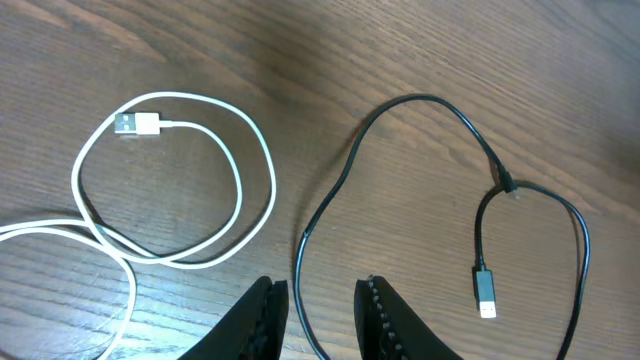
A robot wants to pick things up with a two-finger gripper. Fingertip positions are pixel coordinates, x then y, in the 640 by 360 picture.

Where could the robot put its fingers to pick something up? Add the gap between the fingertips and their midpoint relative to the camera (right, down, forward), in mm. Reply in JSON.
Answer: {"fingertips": [[487, 198], [521, 162]], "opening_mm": 57, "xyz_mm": [173, 0, 307]}

